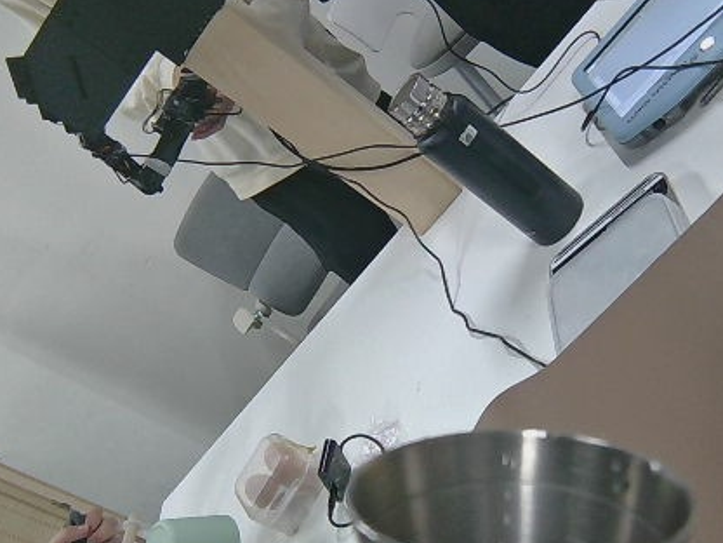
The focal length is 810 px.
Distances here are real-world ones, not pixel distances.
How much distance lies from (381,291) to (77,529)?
0.515 m

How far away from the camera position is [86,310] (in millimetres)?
2610

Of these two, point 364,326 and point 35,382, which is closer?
point 364,326

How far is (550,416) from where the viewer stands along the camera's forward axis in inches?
20.98

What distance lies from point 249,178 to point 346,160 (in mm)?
606

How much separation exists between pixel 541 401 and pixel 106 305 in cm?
225.3

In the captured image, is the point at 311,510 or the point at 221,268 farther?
the point at 221,268

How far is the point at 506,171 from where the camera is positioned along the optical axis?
81.0 centimetres

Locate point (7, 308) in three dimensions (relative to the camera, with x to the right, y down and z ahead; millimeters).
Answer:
(-1073, 118, 2577)

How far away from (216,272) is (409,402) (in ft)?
4.837

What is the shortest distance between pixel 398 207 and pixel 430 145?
0.344 metres

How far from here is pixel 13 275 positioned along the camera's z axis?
2.540 metres

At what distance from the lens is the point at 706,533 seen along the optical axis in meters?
0.379

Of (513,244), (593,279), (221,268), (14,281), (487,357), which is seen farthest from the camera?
(14,281)

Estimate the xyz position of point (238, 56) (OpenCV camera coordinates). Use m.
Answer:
(-0.151, -0.267, 1.053)

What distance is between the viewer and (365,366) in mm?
1087

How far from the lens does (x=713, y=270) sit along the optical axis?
0.480 m

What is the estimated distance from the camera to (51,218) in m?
2.487

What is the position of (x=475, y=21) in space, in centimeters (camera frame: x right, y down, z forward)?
(19.7, -42.7, 141.0)

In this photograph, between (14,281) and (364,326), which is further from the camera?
(14,281)

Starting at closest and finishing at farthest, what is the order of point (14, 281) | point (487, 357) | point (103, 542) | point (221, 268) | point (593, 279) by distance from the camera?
point (593, 279) → point (487, 357) → point (103, 542) → point (221, 268) → point (14, 281)

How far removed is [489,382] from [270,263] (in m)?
1.557

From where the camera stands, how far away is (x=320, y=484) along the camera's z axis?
994 mm
